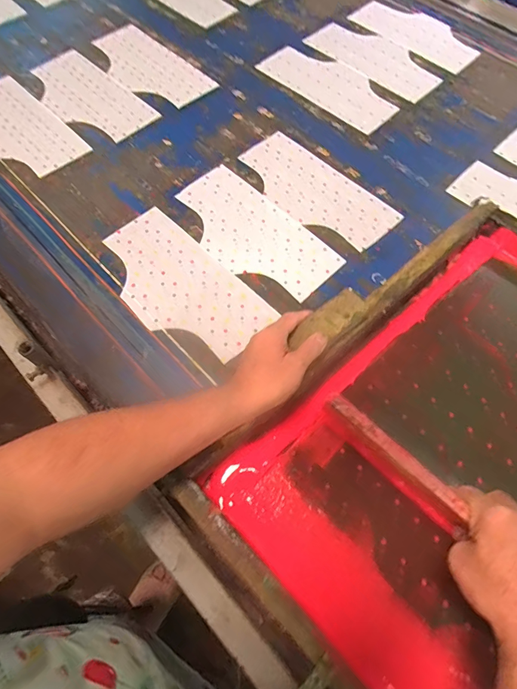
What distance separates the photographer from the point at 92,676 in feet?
1.080

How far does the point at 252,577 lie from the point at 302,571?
0.081 m

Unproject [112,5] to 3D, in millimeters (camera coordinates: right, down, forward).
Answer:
(-383, -889, 1037)

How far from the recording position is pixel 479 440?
0.526 m

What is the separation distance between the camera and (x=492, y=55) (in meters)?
0.950

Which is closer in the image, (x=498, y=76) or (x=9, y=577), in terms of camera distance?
(x=9, y=577)

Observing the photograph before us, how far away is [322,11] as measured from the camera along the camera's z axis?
1.024 m

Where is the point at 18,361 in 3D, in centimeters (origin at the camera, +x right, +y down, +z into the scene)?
(-34.9, 2.5, 57.5)

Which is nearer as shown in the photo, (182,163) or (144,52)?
(182,163)

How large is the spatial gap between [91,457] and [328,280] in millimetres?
442

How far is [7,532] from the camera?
29.5 centimetres

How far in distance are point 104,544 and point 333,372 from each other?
46.54 inches

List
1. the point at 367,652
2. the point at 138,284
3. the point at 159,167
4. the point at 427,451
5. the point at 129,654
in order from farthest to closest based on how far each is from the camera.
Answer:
the point at 159,167 > the point at 138,284 > the point at 427,451 > the point at 367,652 > the point at 129,654

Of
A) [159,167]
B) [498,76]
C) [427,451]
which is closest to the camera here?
[427,451]

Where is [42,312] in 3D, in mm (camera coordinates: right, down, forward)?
(-369, -55, 676)

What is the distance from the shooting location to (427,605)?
1.452 ft

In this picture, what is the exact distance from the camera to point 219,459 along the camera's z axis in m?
0.501

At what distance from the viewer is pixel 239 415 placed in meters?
0.434

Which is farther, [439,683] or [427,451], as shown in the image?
[427,451]

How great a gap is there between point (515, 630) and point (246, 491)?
0.947 ft

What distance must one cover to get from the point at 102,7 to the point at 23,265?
82.3 cm

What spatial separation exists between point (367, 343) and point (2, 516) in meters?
0.473

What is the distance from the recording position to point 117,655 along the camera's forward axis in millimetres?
375
